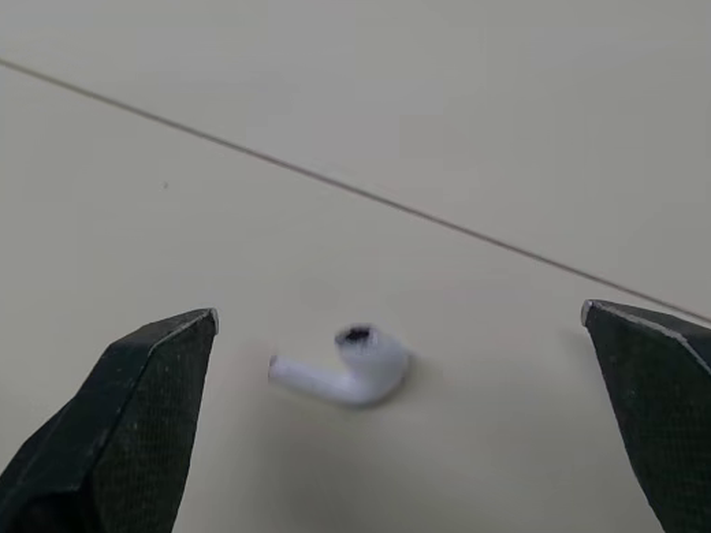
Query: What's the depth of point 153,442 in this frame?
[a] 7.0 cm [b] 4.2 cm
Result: a
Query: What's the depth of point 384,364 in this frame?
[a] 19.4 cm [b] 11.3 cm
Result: b
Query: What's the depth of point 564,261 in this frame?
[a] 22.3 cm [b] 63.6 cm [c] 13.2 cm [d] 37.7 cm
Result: c
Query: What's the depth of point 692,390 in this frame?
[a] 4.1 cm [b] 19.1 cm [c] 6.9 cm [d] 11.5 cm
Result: c
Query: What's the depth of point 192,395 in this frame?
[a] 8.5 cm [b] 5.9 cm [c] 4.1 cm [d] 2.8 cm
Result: a
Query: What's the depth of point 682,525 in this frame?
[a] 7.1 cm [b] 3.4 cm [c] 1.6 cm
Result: a
